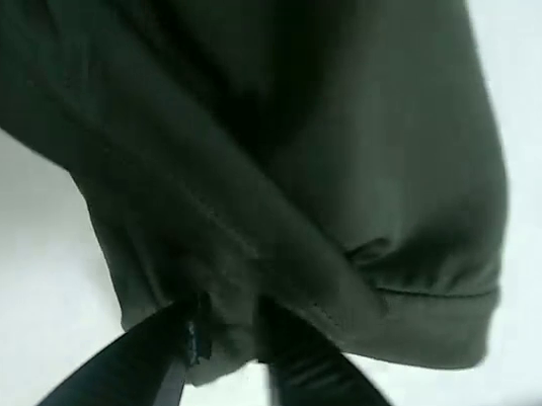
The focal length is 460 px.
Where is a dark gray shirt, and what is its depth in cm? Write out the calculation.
Location: (287, 152)
Endpoints: (81, 192), (507, 192)
Size in pixels = 507 - 81 = 426 px
Actual size ≈ 13.0 cm
Distance = focal length × actual size / size in pixels = 460 × 13.0 / 426 = 14.0 cm
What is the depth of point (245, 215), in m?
0.137
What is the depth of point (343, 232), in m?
0.140
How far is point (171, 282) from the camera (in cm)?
14.7
